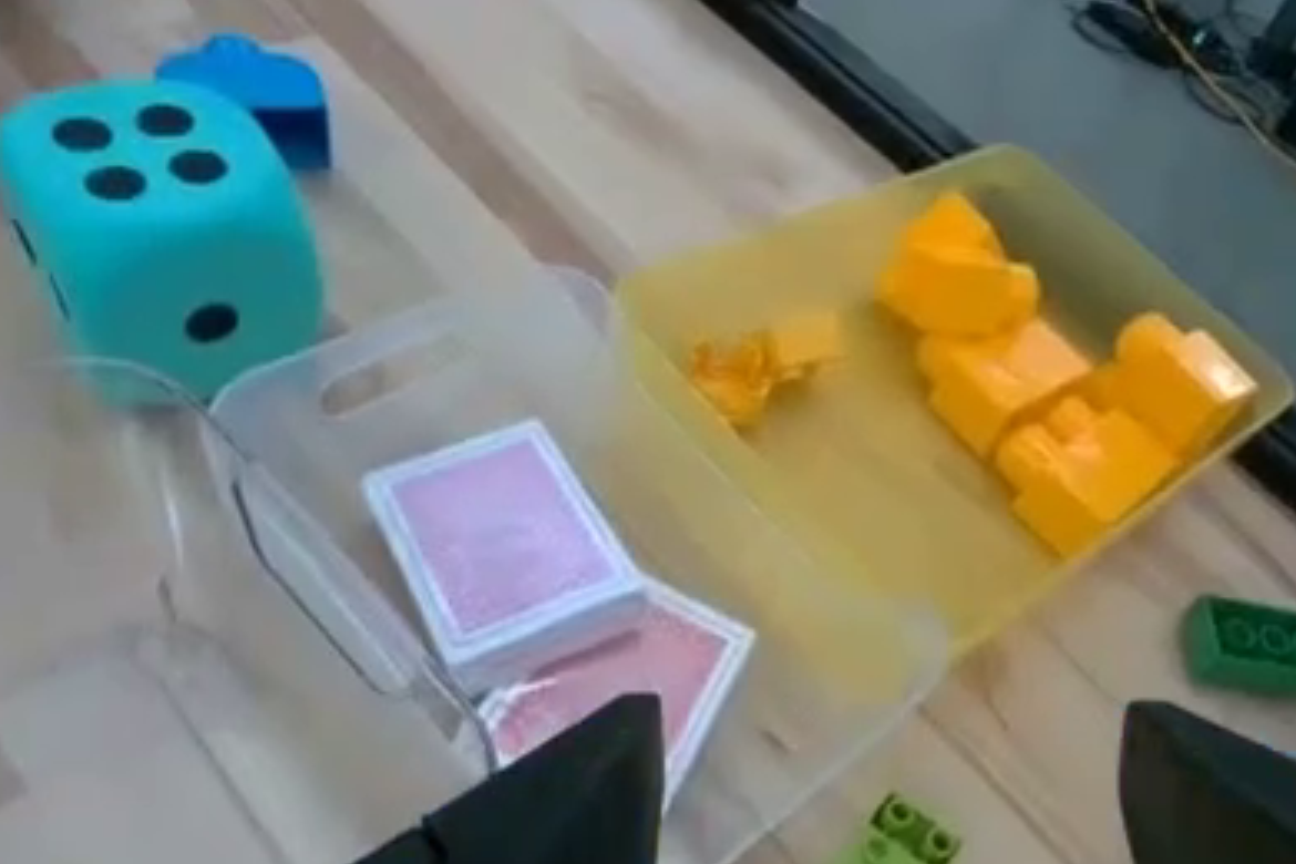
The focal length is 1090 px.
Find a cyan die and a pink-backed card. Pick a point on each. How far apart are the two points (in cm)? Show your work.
Cyan die: at (147, 197), depth ~ 33.9 cm
Pink-backed card: at (523, 583), depth ~ 34.5 cm
Offset across the image ~ 16.9 cm
Depth offset = 34.5 - 33.9 = 0.6 cm
Straight-line distance = sqrt(offset across the image**2 + depth offset**2) = sqrt(16.9**2 + 0.6**2) = 16.9 cm
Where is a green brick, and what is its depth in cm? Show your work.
Pixel: (1264, 649)
Opposite edges: (1256, 694), (1273, 609)
Span in pixels = sqrt((1273 - 1256)**2 + (694 - 609)**2) = 87 px
True span ~ 3.7 cm
Depth = focal length * true span / span in pixels = 1090 * 3.7 / 87 = 46.4 cm
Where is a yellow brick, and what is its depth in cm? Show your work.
Pixel: (1174, 380)
Opposite edges: (1117, 346), (1232, 419)
Span in pixels = sqrt((1232 - 1117)**2 + (419 - 346)**2) = 136 px
True span ~ 6.0 cm
Depth = focal length * true span / span in pixels = 1090 * 6.0 / 136 = 48.1 cm
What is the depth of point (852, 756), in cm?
38.3
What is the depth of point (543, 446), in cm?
38.7
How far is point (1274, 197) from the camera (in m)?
2.530
